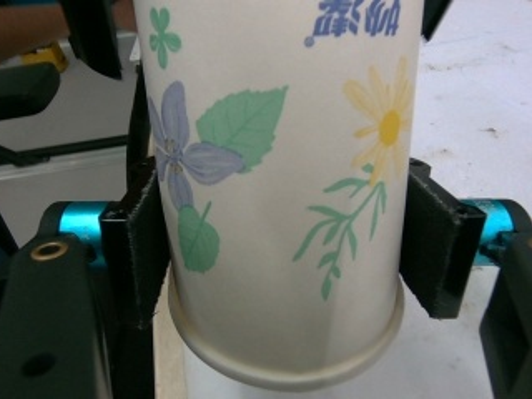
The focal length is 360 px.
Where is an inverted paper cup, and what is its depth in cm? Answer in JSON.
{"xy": [273, 167], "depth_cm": 6.9}
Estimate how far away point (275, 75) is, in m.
0.063
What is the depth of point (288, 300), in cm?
7.7
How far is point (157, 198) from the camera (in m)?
0.089
